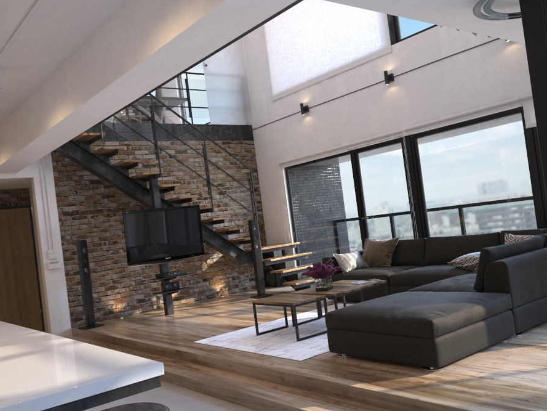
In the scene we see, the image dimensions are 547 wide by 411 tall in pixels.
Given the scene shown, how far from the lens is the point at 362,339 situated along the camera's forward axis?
398 centimetres

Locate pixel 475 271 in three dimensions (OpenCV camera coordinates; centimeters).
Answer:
(202, 66, 551)

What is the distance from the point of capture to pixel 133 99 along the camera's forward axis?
4.39 metres

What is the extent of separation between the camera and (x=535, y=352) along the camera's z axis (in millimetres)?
3724

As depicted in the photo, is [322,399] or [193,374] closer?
[322,399]

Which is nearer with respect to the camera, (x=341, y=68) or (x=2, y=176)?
(x=2, y=176)

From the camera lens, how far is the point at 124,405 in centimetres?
217

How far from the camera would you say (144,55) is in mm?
3456

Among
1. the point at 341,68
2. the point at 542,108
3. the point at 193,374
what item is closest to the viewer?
the point at 542,108

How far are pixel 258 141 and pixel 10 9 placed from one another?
6.59 metres

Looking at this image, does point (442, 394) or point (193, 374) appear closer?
point (442, 394)

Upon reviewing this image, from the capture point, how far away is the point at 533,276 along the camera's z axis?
439 cm

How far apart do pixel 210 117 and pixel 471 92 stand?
14.5 feet

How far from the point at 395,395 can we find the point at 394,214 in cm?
480

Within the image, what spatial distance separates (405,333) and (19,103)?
447 cm

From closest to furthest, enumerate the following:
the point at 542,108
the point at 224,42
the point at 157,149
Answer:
1. the point at 542,108
2. the point at 224,42
3. the point at 157,149

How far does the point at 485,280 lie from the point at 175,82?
6.50m

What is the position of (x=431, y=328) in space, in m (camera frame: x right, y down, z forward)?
(1.01, 0.79, 3.52)

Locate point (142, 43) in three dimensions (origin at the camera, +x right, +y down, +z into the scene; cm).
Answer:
(-83, -103, 347)

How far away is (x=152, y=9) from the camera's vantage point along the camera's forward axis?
3.33m

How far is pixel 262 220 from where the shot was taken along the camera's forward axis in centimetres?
995

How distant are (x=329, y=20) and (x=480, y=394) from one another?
21.5 feet

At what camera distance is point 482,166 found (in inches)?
264
